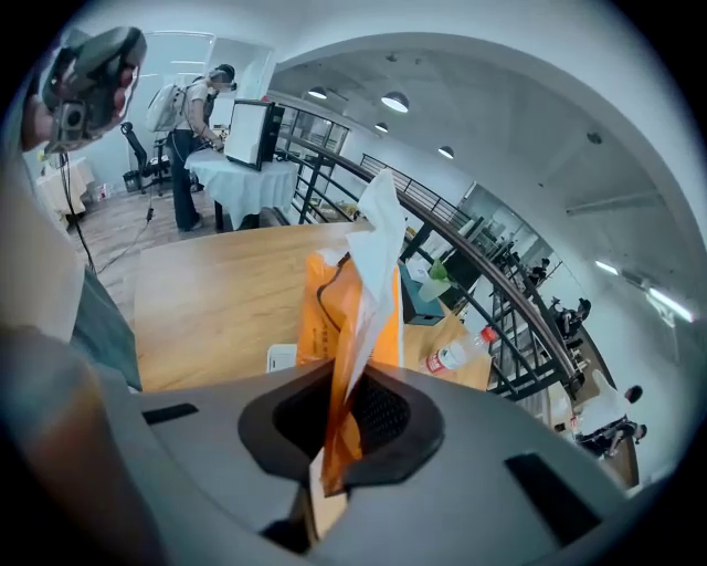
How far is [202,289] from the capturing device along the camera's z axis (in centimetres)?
35.0

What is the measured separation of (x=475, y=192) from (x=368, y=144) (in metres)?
5.267

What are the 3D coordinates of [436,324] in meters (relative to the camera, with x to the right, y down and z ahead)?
(0.351, 0.185, 0.625)

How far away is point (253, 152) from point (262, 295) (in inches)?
42.48

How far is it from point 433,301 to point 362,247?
0.606m

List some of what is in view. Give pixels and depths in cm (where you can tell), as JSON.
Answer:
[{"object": "orange plastic pack", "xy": [351, 315]}, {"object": "holder", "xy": [281, 357], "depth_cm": 31.8}]

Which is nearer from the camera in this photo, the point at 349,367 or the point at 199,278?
the point at 349,367

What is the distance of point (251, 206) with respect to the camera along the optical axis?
1.133 metres

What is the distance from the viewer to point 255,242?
0.537 m

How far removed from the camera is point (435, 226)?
93.2cm

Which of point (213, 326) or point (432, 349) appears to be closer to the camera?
point (213, 326)

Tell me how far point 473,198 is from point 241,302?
7.755m

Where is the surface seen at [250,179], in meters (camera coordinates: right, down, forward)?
(-0.719, -0.712, 0.986)

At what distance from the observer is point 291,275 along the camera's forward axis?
504 millimetres

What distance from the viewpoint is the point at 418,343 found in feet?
1.705

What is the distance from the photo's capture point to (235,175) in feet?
2.981

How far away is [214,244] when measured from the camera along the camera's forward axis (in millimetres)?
455

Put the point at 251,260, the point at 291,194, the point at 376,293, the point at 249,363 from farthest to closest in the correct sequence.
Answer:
1. the point at 291,194
2. the point at 251,260
3. the point at 249,363
4. the point at 376,293
